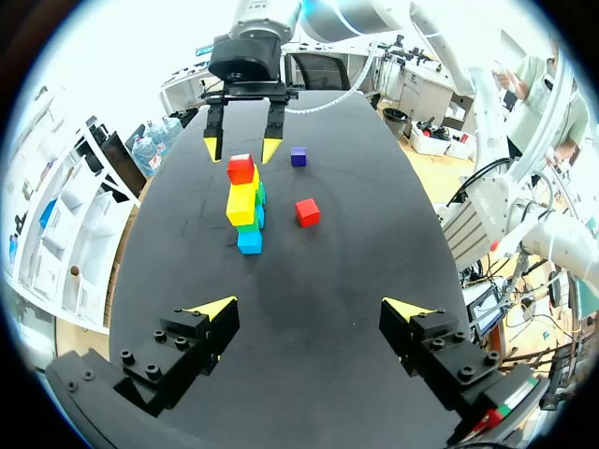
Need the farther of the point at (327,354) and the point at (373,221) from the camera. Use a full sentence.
Of the point at (327,354) and the point at (373,221), the one with the larger depth is the point at (373,221).
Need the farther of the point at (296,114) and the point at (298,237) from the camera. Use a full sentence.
Of the point at (296,114) and the point at (298,237), the one with the larger depth is the point at (296,114).
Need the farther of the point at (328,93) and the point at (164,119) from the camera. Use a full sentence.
Of the point at (328,93) and the point at (164,119), the one with the larger depth is the point at (164,119).
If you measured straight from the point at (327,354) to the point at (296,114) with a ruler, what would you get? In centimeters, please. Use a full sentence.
The vector from the point at (327,354) to the point at (296,114) has a length of 62.3 cm.
